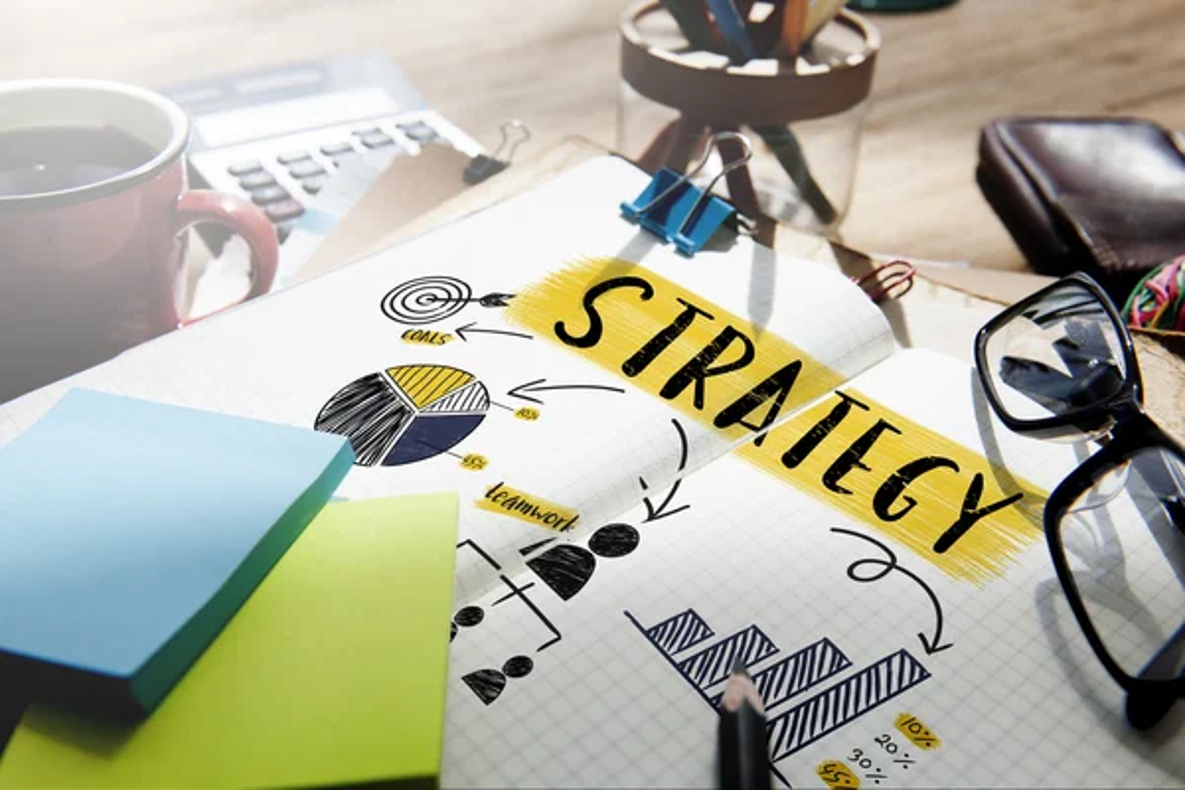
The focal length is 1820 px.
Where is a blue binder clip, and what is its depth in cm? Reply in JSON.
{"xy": [686, 202], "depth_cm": 62.9}
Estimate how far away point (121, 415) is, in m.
0.536
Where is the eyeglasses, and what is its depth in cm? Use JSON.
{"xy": [1110, 488], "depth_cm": 53.6}
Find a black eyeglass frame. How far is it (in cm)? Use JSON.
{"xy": [1095, 467], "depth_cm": 53.4}
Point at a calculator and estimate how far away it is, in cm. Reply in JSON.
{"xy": [301, 129], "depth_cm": 75.9}
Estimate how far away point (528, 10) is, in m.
0.952
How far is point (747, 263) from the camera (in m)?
0.613
